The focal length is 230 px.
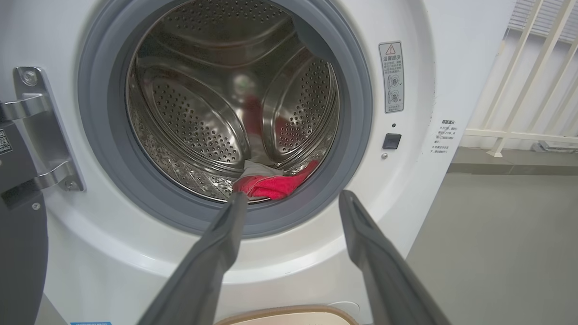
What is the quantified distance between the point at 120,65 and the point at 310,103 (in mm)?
473

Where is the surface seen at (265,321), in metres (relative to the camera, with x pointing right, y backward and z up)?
(-0.045, -0.417, -0.301)

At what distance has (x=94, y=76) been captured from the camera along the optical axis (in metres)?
0.236

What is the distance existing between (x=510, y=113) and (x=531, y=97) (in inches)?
5.51

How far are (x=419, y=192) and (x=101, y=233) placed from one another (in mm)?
466

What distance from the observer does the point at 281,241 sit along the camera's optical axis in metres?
0.377

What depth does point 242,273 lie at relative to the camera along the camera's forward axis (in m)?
0.385

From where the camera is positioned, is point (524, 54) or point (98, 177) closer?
point (98, 177)

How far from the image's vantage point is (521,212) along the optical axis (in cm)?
105.7

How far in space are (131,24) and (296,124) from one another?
1.599 ft

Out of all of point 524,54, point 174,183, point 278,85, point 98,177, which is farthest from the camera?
point 524,54

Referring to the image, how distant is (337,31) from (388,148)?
167 millimetres

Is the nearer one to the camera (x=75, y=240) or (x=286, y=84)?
(x=75, y=240)

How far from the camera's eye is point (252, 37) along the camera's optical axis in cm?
54.6

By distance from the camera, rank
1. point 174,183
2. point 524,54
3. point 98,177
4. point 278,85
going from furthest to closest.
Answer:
point 524,54 > point 278,85 > point 174,183 > point 98,177

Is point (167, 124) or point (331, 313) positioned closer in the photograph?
point (331, 313)

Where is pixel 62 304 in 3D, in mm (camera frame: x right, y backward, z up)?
(-364, -343, -227)

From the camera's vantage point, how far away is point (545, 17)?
45.84 inches

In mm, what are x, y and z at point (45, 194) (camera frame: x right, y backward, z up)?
(-291, -268, -37)

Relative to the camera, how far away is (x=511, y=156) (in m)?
1.440

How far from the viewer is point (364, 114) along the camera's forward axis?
299mm

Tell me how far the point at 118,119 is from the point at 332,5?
27.6 cm

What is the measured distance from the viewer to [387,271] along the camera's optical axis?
6.3 centimetres
